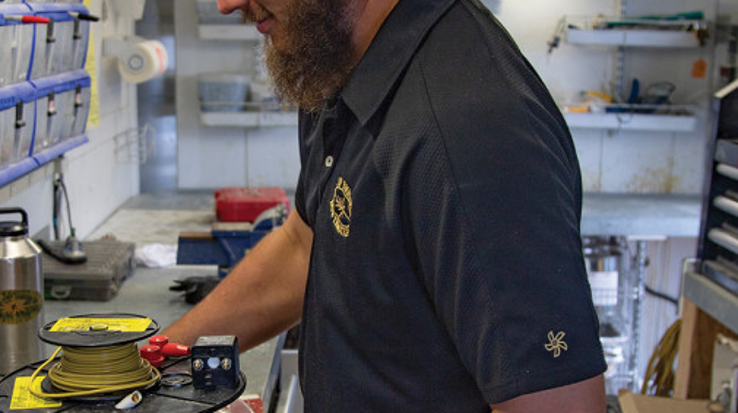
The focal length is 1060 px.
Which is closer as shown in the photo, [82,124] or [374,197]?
[374,197]

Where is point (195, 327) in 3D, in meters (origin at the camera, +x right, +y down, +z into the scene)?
(-0.32, 0.22, 1.89)

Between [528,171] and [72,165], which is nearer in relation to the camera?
[528,171]

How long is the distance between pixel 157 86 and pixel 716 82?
11.1 feet

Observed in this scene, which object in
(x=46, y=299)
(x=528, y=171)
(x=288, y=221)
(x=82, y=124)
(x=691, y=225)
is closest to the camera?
(x=528, y=171)

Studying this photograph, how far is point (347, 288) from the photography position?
1.44m

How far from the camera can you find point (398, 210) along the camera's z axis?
1344 mm

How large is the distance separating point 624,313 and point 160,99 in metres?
3.73

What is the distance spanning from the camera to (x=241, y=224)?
4.27m

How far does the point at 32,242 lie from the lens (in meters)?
2.64

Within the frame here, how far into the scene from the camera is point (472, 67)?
52.8 inches

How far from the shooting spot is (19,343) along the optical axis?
2593mm

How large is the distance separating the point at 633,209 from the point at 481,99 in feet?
16.8

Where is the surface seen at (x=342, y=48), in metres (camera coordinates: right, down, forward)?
(-0.04, -0.22, 1.51)

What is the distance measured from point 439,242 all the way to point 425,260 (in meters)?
0.05

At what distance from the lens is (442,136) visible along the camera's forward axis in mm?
1287

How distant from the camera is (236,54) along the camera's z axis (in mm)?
6266

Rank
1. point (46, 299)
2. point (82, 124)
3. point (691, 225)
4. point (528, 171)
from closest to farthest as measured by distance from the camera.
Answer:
1. point (528, 171)
2. point (46, 299)
3. point (82, 124)
4. point (691, 225)

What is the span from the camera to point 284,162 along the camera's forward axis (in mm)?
6482

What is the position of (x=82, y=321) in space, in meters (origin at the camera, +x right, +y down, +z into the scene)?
(-0.40, 0.16, 1.43)

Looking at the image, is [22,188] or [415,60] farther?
[22,188]

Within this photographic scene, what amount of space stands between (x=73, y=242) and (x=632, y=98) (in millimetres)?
4099

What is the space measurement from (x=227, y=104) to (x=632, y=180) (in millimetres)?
2583
